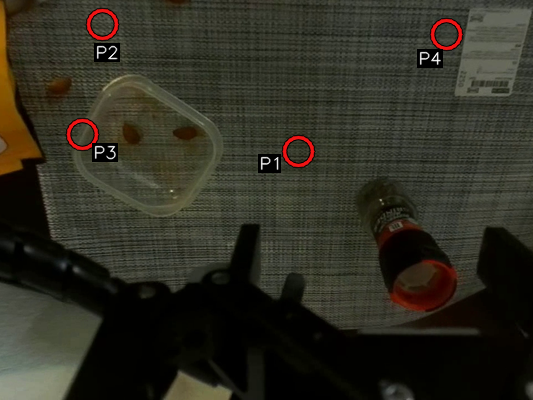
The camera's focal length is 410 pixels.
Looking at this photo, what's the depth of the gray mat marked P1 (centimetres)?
That's 33cm.
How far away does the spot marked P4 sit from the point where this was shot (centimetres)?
The camera is 29cm from the spot marked P4.
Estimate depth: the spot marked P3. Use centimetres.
I'd estimate 30cm.
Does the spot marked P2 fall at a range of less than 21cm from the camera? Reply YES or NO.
NO
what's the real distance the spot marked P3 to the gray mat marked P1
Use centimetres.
Approximately 16cm.
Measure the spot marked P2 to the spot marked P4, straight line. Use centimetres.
Around 24cm, point to point.
